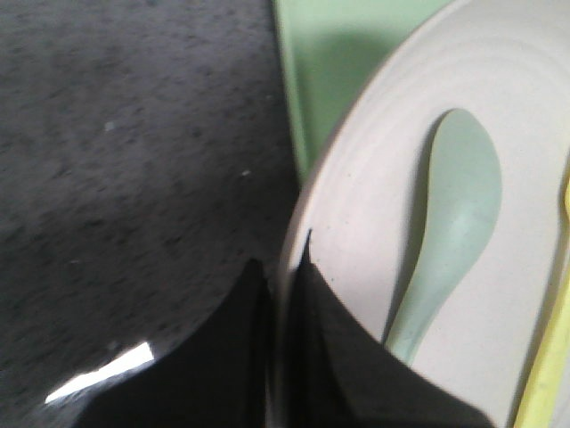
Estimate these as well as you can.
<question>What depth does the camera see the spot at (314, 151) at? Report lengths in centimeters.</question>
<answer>around 23.3 centimetres</answer>
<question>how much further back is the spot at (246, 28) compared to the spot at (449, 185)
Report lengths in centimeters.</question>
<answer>around 6.1 centimetres</answer>
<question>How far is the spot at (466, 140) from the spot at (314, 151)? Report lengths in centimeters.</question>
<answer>around 8.5 centimetres</answer>
